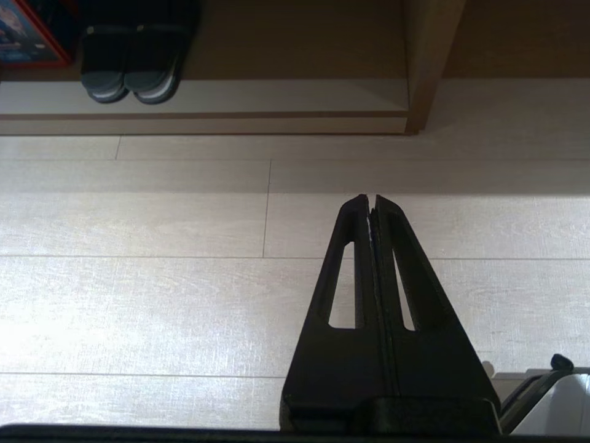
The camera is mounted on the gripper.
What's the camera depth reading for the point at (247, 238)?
73.4 cm

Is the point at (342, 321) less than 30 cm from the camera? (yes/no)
No

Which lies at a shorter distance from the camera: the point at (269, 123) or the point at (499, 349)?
The point at (499, 349)

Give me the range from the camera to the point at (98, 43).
78.4 cm

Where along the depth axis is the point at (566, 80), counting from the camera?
76.9 cm

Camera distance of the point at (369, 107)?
71.2 cm

